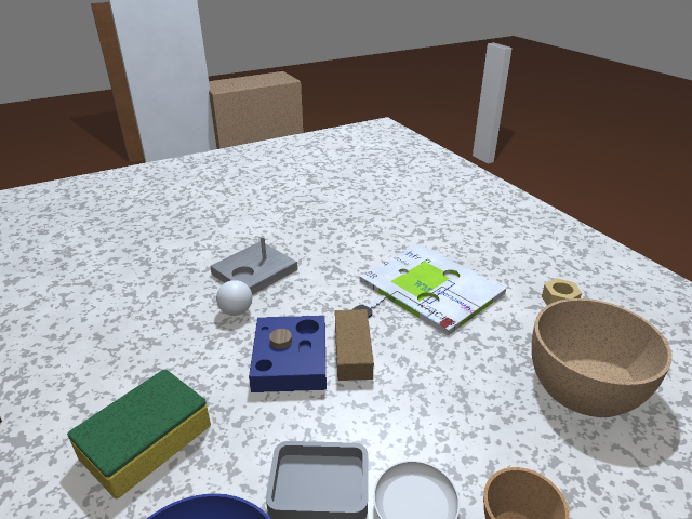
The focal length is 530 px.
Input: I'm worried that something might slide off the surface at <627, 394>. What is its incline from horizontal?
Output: ~87 degrees.
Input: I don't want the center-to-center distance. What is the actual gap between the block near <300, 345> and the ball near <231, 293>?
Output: ~1.1 inches.
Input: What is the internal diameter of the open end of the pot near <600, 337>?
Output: ~4.6 inches.
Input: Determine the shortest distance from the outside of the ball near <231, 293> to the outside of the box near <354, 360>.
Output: ~4.1 inches.
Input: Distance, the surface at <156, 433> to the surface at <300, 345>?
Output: ~6.9 inches.
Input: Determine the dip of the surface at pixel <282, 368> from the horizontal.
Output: ~0 degrees.
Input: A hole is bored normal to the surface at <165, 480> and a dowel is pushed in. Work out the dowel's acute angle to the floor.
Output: ~90 degrees.
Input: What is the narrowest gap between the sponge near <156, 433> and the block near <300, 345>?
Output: ~2.0 inches.
